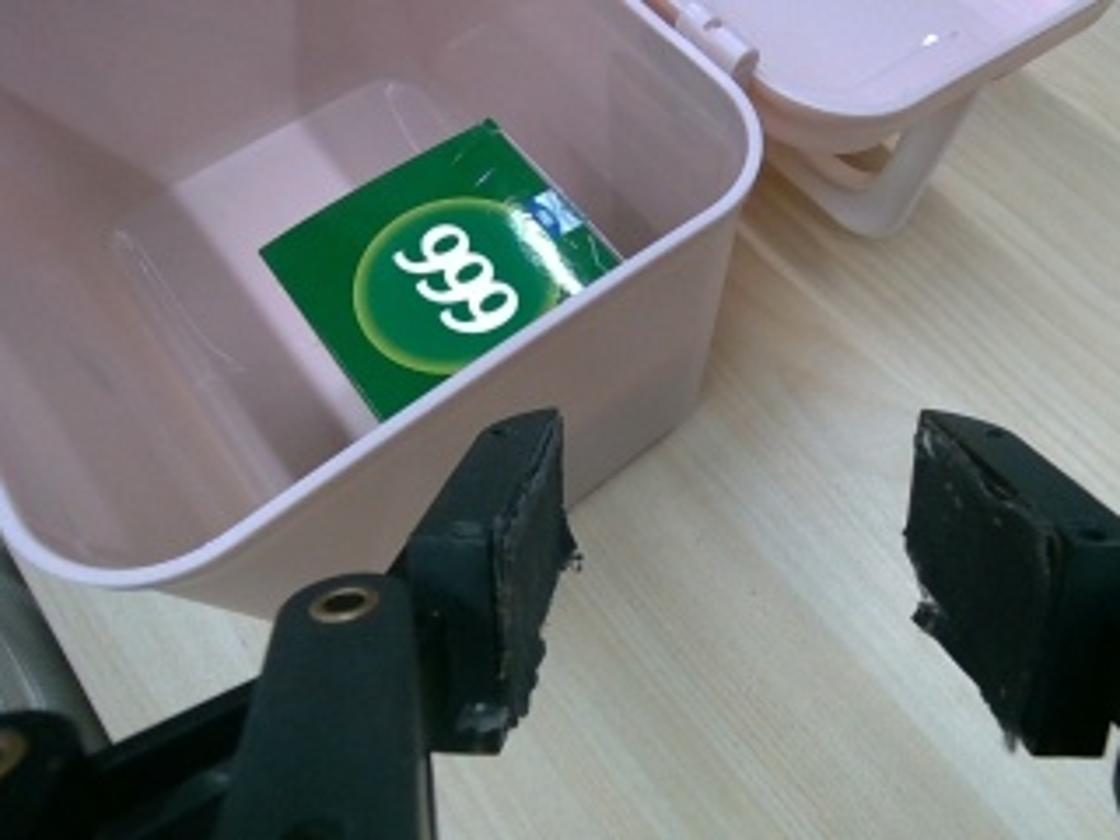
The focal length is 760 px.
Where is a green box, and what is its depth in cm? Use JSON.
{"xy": [453, 250], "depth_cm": 19.9}
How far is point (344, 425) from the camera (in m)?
0.26
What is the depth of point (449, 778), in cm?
22.4
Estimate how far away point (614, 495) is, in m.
0.26
